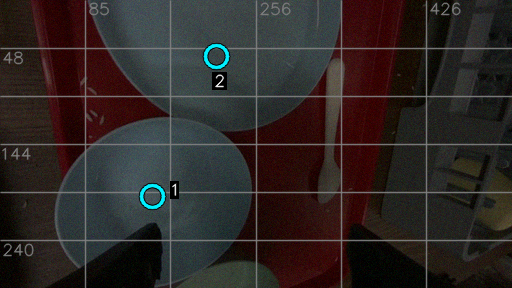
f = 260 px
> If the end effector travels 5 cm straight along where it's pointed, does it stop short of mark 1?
yes
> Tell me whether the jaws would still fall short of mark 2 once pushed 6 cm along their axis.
yes
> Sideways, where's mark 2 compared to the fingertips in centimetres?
3.0 cm left, more or less.
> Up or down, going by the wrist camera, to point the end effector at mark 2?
The gripper should go up.
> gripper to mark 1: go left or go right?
My answer: left.
